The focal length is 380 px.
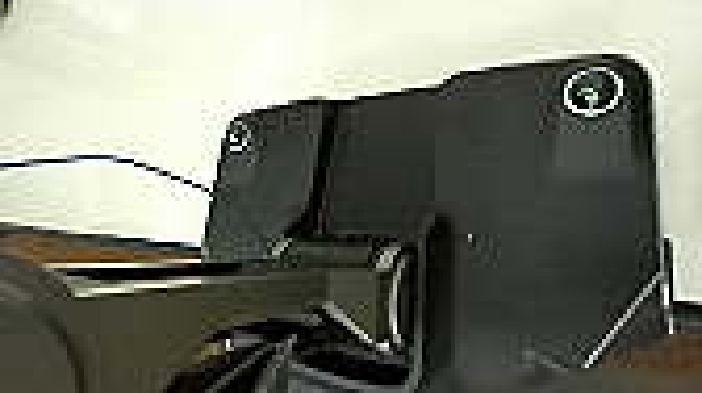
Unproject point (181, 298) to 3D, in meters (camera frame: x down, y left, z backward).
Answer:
(0.055, 0.090, -0.202)

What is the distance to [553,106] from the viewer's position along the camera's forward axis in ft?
1.427

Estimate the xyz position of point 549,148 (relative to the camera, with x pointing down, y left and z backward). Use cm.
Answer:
(-5.5, -22.7, -43.0)

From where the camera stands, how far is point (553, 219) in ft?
1.362

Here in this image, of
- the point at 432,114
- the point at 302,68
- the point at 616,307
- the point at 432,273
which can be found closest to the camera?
the point at 616,307

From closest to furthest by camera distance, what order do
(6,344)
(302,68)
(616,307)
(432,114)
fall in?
(6,344), (616,307), (432,114), (302,68)

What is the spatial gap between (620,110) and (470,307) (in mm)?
268

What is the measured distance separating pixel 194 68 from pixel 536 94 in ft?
3.539

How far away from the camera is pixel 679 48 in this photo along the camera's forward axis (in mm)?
609

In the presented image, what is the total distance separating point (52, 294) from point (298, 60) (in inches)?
37.24

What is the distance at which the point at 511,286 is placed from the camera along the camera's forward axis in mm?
417

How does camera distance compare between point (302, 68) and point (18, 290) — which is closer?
point (18, 290)

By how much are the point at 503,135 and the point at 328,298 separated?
28.6 cm

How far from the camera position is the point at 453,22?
80.4 centimetres

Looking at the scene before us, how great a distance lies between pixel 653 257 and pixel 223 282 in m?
0.396

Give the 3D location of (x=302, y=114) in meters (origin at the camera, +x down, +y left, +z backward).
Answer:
(-0.136, 0.079, -0.629)

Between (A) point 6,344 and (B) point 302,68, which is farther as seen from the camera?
(B) point 302,68

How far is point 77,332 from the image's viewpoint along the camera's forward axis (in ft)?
0.464

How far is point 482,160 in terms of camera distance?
0.457 metres

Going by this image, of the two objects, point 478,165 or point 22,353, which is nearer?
point 22,353

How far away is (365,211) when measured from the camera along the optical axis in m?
0.561

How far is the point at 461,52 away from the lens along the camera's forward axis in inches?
30.99

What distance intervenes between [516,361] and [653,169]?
243 mm
